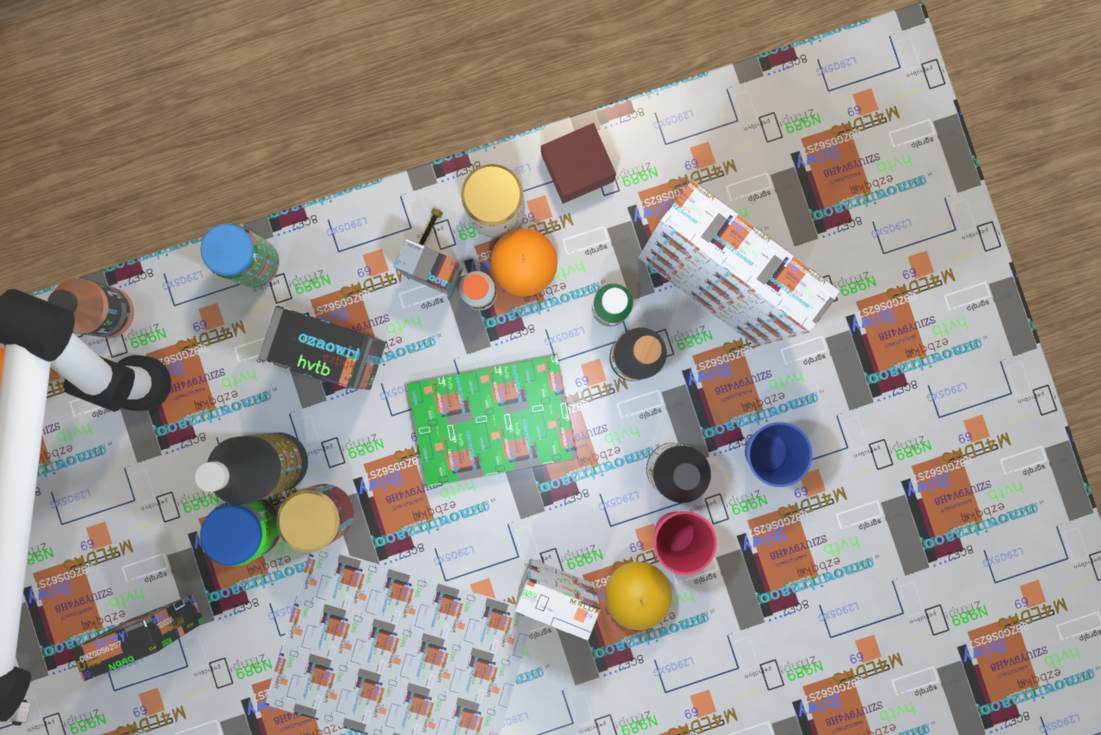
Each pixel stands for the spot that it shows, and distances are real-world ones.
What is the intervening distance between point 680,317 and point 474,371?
27.3 centimetres

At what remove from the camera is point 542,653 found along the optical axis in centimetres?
148.7

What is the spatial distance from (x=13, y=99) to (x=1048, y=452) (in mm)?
1849

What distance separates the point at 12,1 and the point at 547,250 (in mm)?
1331

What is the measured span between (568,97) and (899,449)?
980 mm

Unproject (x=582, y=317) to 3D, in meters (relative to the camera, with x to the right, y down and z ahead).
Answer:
(0.041, -0.064, 1.499)

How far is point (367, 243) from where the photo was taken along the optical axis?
4.928ft

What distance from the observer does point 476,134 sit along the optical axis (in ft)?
7.051

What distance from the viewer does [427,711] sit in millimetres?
1484

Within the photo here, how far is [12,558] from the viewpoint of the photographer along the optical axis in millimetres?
1158

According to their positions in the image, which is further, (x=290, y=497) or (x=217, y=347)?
(x=217, y=347)

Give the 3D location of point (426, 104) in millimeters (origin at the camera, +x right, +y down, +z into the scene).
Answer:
(-228, -482, 2151)

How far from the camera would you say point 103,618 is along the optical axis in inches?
58.58

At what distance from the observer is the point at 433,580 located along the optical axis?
1489 millimetres

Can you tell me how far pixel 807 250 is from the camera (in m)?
1.502

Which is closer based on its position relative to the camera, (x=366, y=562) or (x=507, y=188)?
(x=507, y=188)
